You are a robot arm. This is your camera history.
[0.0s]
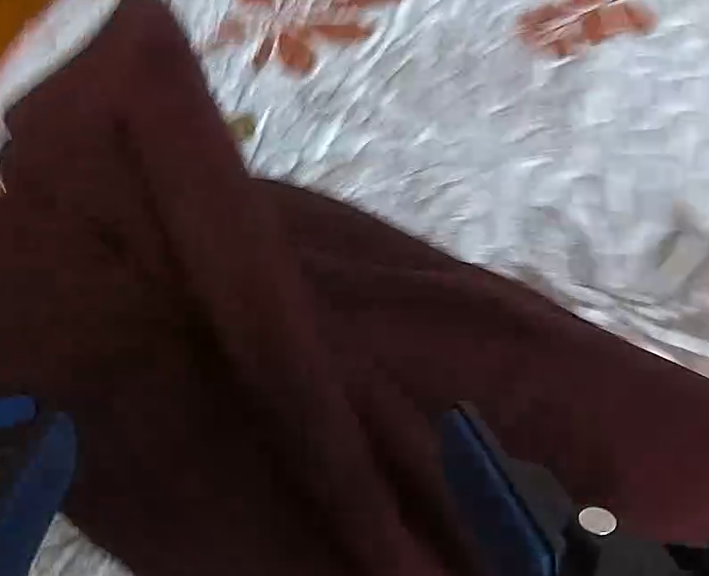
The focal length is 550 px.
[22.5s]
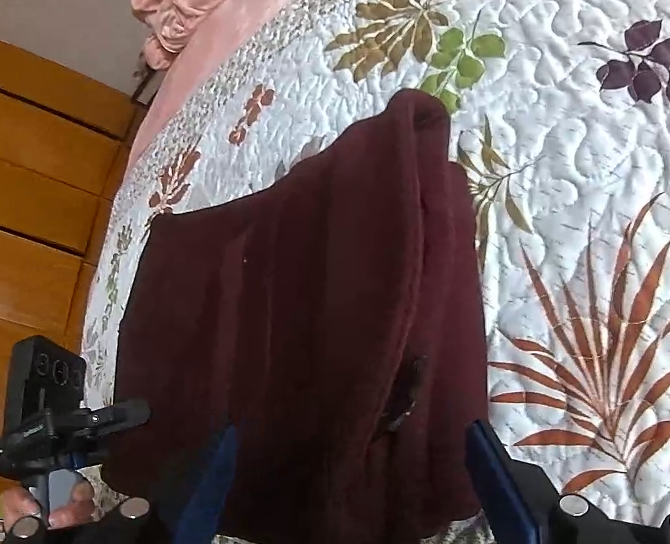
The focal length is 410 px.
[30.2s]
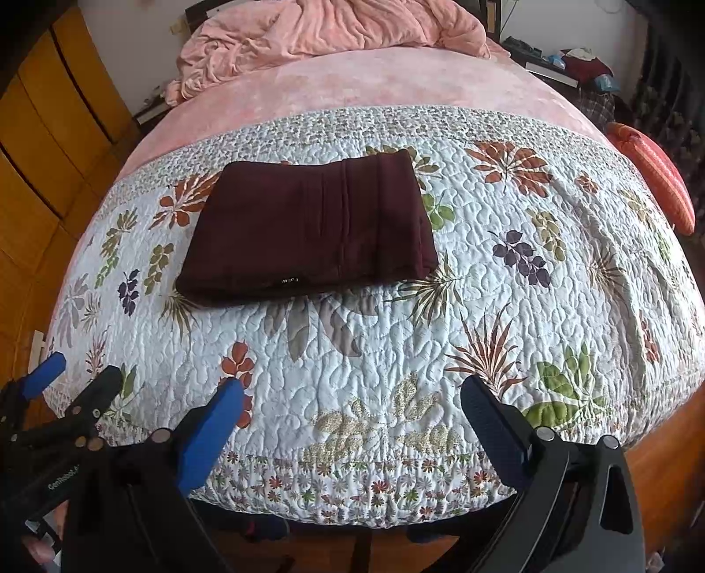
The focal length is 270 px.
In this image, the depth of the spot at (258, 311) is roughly 12.2 inches.
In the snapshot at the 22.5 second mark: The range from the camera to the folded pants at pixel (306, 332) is 6.1 inches.
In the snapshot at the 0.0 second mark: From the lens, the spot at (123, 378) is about 10.1 inches away.
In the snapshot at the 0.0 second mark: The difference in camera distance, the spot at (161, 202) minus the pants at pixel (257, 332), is 2.3 inches.
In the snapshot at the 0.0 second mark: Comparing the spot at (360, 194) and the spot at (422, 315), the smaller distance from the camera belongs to the spot at (422, 315).
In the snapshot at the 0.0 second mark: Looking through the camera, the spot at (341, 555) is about 7.3 inches away.
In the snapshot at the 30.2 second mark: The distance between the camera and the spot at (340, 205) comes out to 11.3 inches.
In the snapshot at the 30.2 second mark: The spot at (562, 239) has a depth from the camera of 11.7 inches.
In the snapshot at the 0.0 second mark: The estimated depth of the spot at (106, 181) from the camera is 12.9 inches.
